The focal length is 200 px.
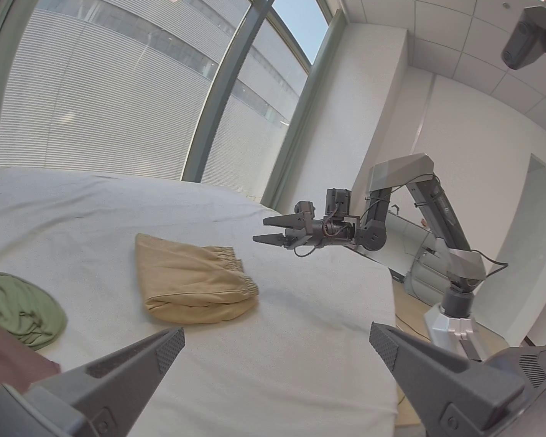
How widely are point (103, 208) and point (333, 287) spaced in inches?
31.84

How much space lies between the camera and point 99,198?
1.878 feet

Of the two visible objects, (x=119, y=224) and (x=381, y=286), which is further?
(x=381, y=286)

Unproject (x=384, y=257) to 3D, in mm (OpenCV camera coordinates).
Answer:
(1543, 520, 2487)

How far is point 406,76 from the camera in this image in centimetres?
215.2

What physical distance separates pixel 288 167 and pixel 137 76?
1649mm

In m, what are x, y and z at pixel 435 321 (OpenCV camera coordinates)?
(0.413, 0.254, 0.374)

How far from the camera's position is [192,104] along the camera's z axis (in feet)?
4.263

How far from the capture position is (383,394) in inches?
10.16

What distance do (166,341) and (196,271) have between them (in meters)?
0.307

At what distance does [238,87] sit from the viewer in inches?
57.26

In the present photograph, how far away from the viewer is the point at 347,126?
1973 mm

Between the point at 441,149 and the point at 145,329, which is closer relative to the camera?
the point at 145,329

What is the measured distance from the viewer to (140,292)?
0.944ft

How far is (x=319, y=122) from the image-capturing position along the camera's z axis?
2090 mm

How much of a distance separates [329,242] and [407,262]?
2636mm

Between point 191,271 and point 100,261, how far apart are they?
203 millimetres

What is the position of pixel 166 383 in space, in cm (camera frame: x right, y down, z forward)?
(-13.7, 21.0, 18.6)

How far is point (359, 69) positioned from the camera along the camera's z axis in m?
1.835

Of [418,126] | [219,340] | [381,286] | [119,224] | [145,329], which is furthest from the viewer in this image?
[418,126]

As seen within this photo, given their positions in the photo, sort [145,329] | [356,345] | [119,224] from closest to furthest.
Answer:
[145,329] < [356,345] < [119,224]

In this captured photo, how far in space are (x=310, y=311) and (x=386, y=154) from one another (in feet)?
8.684

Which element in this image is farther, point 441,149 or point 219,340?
point 441,149
